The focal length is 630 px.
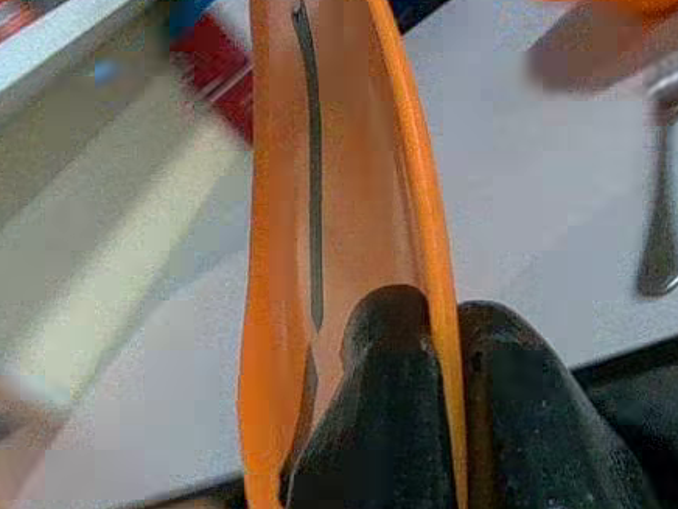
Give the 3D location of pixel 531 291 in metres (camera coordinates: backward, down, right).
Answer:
(-0.263, 0.016, 0.082)

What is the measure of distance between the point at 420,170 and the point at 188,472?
33.8 cm

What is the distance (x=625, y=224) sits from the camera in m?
0.25

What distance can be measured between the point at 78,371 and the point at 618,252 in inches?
24.20

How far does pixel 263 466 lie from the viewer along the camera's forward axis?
23.7 cm

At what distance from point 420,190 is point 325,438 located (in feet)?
0.11

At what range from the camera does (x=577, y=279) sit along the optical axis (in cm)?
24.8

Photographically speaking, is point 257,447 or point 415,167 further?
point 257,447

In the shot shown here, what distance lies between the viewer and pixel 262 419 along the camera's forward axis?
0.814 feet

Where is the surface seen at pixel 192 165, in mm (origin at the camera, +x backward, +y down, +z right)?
(-915, -125, -206)

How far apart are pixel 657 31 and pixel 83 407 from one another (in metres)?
0.60

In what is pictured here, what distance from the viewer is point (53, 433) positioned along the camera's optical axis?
0.65 m

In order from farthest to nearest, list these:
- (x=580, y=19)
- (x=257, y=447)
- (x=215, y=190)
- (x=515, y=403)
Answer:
(x=215, y=190), (x=580, y=19), (x=257, y=447), (x=515, y=403)

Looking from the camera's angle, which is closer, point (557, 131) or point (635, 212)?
point (635, 212)

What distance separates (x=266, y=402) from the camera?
0.25m

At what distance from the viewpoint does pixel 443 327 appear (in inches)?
2.98

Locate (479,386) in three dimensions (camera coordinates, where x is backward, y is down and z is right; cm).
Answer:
(-6.8, 1.5, 1.6)

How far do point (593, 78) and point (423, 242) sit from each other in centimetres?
32.4

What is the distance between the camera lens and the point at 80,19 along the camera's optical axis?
66.7cm

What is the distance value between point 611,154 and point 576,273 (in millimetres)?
76

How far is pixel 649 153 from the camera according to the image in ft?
0.89

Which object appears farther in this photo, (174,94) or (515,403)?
(174,94)

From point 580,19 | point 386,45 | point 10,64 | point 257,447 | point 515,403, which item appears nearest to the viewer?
point 515,403
